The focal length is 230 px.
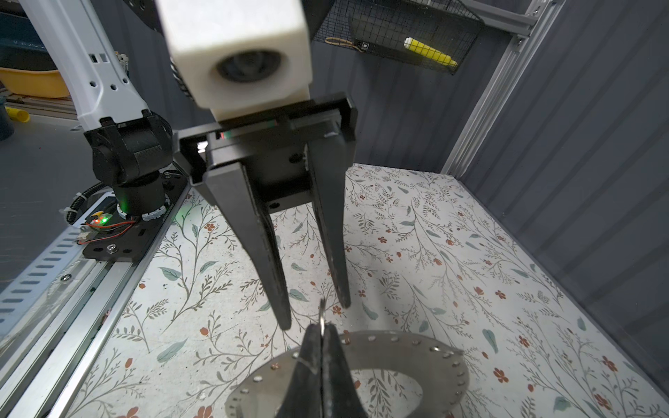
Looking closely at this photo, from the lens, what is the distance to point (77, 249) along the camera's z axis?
32.1cm

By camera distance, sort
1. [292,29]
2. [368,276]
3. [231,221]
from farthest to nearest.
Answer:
[368,276] → [231,221] → [292,29]

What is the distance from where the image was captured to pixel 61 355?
0.236 metres

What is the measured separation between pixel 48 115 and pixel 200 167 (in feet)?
2.451

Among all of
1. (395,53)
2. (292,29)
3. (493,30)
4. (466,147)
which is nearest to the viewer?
(292,29)

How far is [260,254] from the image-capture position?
0.369 ft

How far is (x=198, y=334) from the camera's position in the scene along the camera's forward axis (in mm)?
271

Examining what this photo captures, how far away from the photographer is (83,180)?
421 millimetres

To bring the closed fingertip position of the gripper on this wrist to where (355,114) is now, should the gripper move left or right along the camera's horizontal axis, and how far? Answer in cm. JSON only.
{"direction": "right", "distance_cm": 2.0}

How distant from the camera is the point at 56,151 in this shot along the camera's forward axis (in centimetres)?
46.8

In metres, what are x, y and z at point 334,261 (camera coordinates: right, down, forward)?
(0.006, 0.027, 0.116)

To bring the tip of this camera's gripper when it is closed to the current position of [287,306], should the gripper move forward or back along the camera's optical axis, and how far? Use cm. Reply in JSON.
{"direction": "forward", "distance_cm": 2.2}

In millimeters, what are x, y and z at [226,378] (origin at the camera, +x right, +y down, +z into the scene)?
(-100, 172, 246)

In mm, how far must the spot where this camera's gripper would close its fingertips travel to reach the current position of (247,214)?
61

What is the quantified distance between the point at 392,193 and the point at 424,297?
0.897ft

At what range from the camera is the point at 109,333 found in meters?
0.257

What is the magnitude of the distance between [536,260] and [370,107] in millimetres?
517

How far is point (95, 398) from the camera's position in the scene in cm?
21.7

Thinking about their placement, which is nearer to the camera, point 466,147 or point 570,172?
point 570,172

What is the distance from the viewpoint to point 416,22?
520 millimetres

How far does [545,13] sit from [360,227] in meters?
0.624

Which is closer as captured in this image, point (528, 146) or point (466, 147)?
point (528, 146)

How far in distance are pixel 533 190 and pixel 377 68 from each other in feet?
1.492

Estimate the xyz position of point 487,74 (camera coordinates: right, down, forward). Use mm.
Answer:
(436, -318, 617)

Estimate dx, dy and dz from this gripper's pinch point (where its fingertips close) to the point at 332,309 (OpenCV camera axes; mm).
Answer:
(15, 88, 231)

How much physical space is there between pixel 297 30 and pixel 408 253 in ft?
1.407

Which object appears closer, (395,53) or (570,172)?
(395,53)
